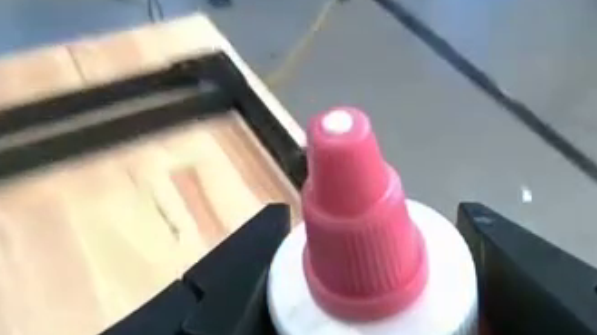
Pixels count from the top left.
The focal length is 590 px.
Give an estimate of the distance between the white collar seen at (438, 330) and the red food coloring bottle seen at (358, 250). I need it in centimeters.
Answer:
1.5 centimeters
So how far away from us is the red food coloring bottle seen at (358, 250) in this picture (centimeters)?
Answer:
6.8 centimeters
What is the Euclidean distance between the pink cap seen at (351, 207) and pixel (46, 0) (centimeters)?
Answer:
234.0 centimeters
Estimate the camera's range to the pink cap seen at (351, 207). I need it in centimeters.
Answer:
6.6 centimeters
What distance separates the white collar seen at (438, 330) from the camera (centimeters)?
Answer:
7.3 centimeters
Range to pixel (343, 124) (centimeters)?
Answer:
6.4 centimeters
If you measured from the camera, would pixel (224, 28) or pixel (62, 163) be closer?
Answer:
Pixel (62, 163)
